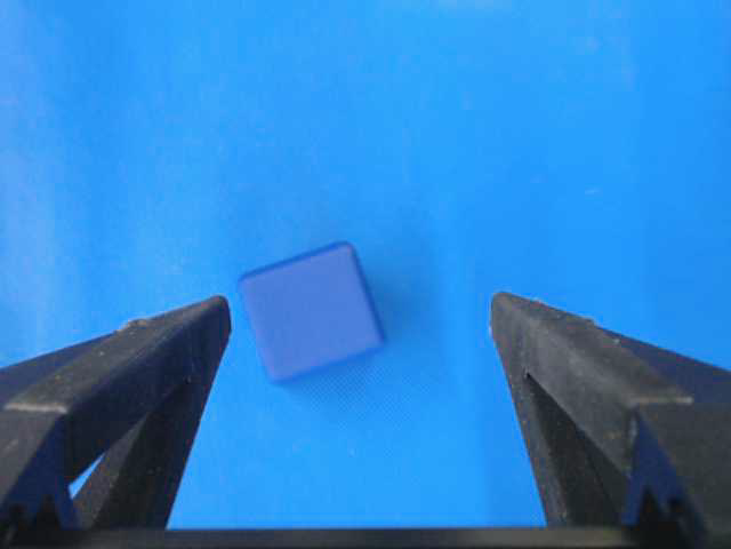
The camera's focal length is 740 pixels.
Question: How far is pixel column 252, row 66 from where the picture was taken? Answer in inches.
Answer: 11.9

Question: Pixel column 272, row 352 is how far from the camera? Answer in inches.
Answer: 9.8

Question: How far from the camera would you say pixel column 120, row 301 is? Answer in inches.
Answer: 11.3

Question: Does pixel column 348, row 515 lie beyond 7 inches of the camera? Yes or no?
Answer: yes

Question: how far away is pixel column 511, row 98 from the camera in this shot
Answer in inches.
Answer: 12.0

